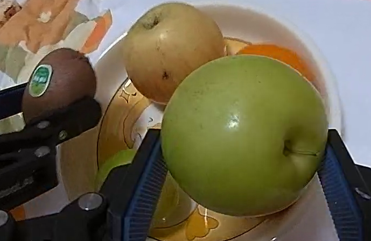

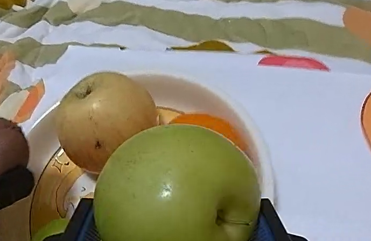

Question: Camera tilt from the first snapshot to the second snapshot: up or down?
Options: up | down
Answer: up

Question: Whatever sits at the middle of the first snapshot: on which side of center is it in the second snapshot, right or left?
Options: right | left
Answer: left

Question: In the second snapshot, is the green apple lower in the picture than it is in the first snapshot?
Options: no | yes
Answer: yes

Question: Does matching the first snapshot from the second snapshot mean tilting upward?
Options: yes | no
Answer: no

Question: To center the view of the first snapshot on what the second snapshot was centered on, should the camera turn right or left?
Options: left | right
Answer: right

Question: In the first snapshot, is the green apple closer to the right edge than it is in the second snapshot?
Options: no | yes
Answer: yes

